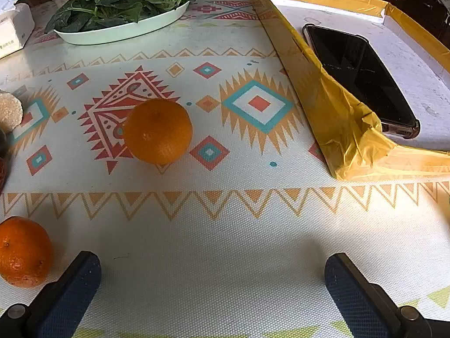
(1) will need to grip the orange at <157, 130>, how wide is it
Solution: ~3.6 cm
(2) which is deeper the orange at <157, 130> or the black phone
Solution: The black phone
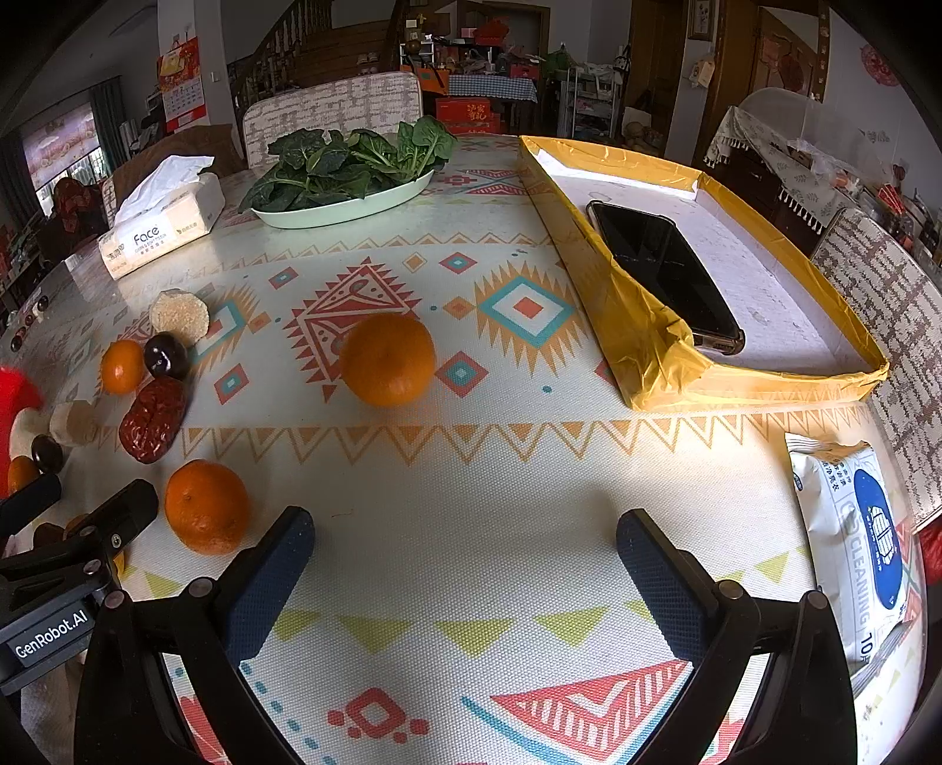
(3) which is deeper the tissue box at <184, 216> or the orange at <387, 354>
Solution: The tissue box
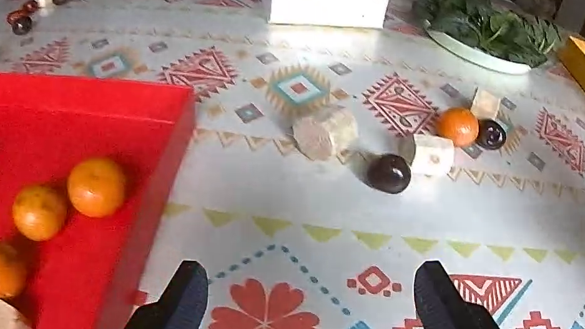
(4) which is deeper the dark round fruit at <388, 175> or the orange at <96, 183>
Solution: The dark round fruit
